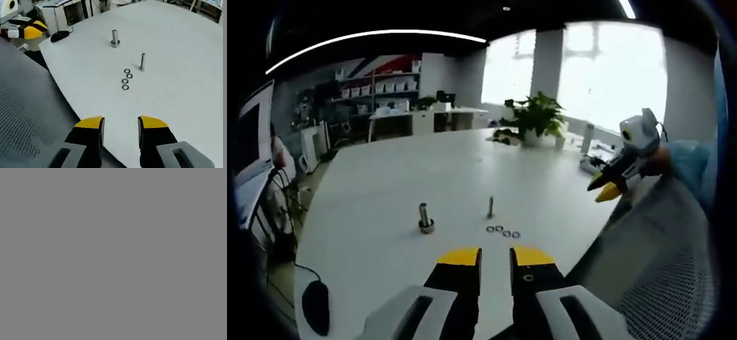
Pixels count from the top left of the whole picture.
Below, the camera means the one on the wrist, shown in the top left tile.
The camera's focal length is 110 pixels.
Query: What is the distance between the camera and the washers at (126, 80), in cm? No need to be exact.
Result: ~32 centimeters
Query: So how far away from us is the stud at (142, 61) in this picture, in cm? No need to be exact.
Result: ~31 centimeters
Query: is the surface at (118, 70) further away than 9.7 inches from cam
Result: yes
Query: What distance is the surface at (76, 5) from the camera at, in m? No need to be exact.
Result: ~1.78 meters
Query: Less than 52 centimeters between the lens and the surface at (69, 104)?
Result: yes
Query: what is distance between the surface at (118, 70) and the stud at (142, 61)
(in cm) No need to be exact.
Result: ~8 centimeters
